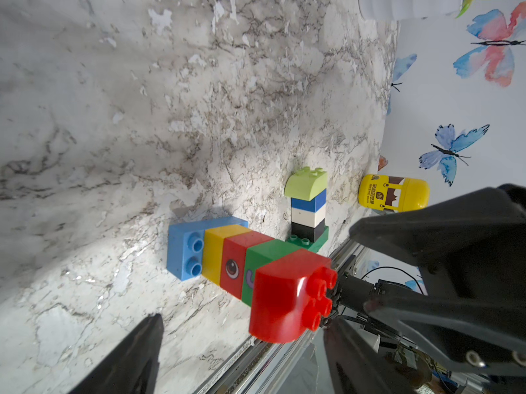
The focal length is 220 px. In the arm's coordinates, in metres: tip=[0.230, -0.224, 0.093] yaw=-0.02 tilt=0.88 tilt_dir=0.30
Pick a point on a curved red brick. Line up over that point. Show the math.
Curved red brick: pixel (285, 296)
Going straight down, the gripper lands at: (149, 262)
Gap right in the image ≈ 0.020 m
Gap up in the image ≈ 0.007 m (as if seen from straight overhead; perspective puts the point's pixel below the landing spot)
Image right, in the arm's axes = (cos(yaw), sin(yaw)) = (cos(-0.02), sin(-0.02)) = (1.000, -0.020)
Image up, in the arm's axes = (-sin(yaw), cos(yaw)) = (0.020, 1.000)
Move = gap right × image right + gap up × image up = 0.020 × (1.000, -0.020) + 0.007 × (0.020, 1.000) = (0.020, 0.007) m
New position = tip + move = (0.230, -0.224) + (0.020, 0.007) = (0.250, -0.217) m
Length of the move = √(0.020² + 0.007²) = 0.021 m
Lined up to begin with (within 0.02 m)? 0.021 ≥ 0.02, so no
